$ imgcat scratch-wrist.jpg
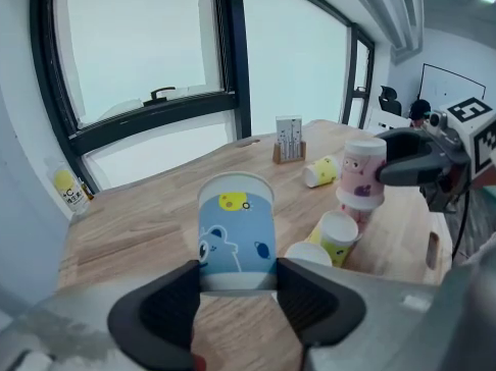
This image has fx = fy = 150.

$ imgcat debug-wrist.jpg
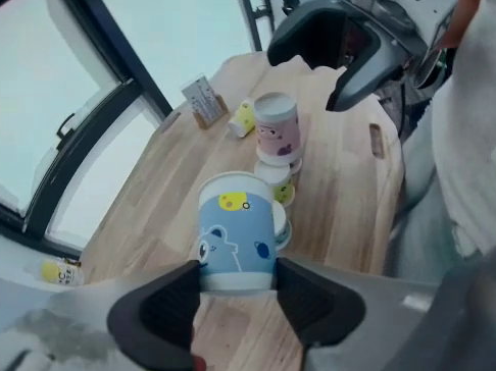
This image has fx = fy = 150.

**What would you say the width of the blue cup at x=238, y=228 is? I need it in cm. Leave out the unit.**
5.1

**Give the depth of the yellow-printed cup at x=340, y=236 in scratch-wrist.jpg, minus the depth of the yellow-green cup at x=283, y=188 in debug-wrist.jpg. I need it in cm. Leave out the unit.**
-5.8

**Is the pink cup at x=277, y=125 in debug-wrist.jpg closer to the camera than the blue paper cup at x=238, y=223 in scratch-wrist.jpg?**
nope

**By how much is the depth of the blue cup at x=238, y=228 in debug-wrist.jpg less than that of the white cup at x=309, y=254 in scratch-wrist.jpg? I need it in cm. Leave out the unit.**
6.3

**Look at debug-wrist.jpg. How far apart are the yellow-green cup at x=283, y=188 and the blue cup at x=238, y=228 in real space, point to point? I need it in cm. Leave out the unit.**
15.0

